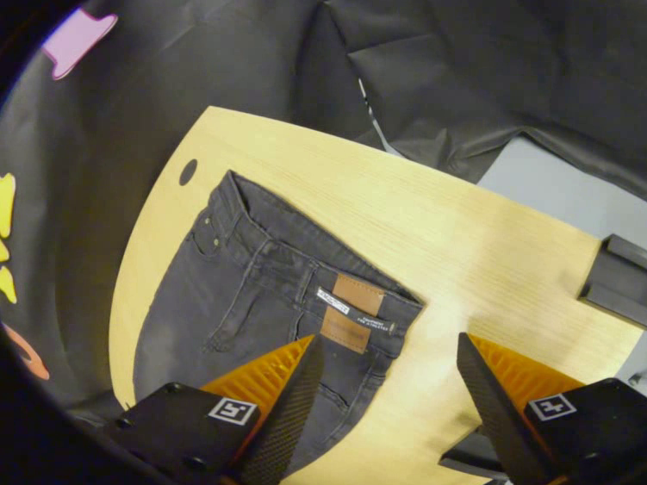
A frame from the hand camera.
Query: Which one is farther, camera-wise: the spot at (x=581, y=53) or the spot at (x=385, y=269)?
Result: The spot at (x=581, y=53)
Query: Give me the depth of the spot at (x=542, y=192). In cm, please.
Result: 74.6 centimetres
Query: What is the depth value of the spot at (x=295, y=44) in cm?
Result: 49.7 centimetres
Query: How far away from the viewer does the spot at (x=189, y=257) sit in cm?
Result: 36.6 centimetres
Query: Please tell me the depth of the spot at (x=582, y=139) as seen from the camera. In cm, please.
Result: 55.4 centimetres
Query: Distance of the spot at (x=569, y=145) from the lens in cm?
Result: 62.3 centimetres
